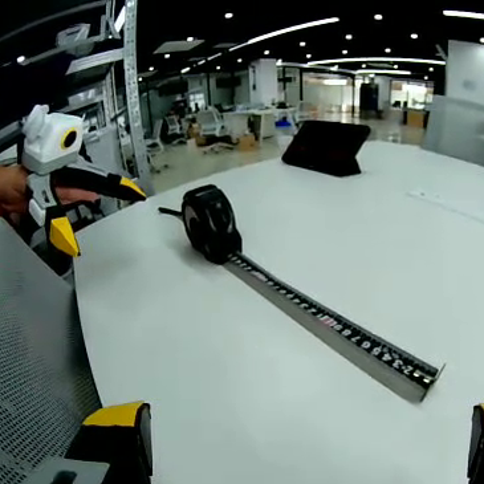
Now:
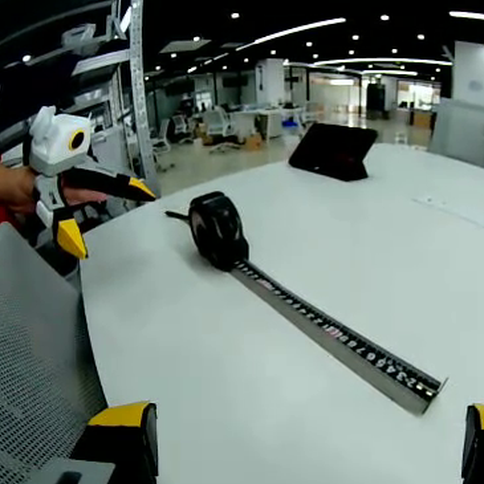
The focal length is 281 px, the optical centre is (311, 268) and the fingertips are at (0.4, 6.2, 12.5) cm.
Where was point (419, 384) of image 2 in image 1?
[416, 371]
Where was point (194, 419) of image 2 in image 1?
[188, 414]
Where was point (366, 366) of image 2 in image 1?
[362, 355]
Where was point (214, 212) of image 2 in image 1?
[207, 205]
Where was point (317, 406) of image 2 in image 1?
[313, 396]
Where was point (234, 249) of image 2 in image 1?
[227, 242]
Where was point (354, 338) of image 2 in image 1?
[349, 327]
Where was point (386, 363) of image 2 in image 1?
[382, 351]
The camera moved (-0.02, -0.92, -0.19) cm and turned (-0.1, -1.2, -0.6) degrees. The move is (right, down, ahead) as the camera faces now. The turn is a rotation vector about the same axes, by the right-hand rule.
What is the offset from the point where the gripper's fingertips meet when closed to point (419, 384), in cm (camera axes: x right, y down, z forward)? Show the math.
Match in image 1: (416, 371)
Lens distortion: too large to triangulate
Depth ≈ 18.4 cm
Right of the camera ≈ 8.0 cm
Down from the camera ≈ 8.6 cm
From the fingertips = (right, down, depth) - fingertips = (8.0, 8.6, 18.4) - (0.4, 6.2, 12.5) = (7.6, 2.4, 5.9) cm
Between the fingers? no
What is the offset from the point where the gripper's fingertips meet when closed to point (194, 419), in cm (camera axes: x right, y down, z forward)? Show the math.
Match in image 1: (188, 414)
Lens distortion: too large to triangulate
Depth ≈ 17.3 cm
Right of the camera ≈ -8.6 cm
Down from the camera ≈ 11.2 cm
From the fingertips = (right, down, depth) - fingertips = (-8.6, 11.2, 17.3) - (0.4, 6.2, 12.5) = (-9.0, 5.0, 4.8) cm
Between the fingers? no
